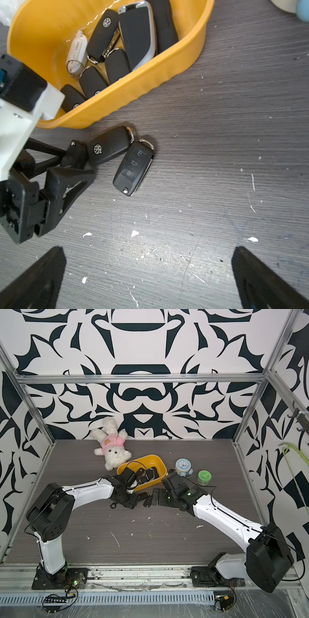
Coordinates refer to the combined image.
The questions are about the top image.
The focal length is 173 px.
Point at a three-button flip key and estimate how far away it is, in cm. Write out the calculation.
Location: (133, 167)
Edges: (122, 161), (145, 173)
Size in pixels = sqrt((145 - 122)^2 + (173 - 161)^2) = 26 px
True size ≈ 3.4 cm
Depth = focal length * true size / size in pixels = 173 * 3.4 / 26 = 22.6 cm
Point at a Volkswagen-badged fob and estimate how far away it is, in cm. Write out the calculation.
Location: (109, 145)
Edges: (102, 133), (114, 158)
Size in pixels = sqrt((114 - 102)^2 + (158 - 133)^2) = 28 px
True size ≈ 3.5 cm
Depth = focal length * true size / size in pixels = 173 * 3.5 / 28 = 21.6 cm
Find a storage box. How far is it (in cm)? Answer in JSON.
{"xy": [154, 77], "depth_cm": 18.8}
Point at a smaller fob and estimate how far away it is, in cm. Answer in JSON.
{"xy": [76, 154], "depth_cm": 24.0}
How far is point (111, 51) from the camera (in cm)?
23.6
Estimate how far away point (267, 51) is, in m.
0.185
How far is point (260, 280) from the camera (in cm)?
7.1
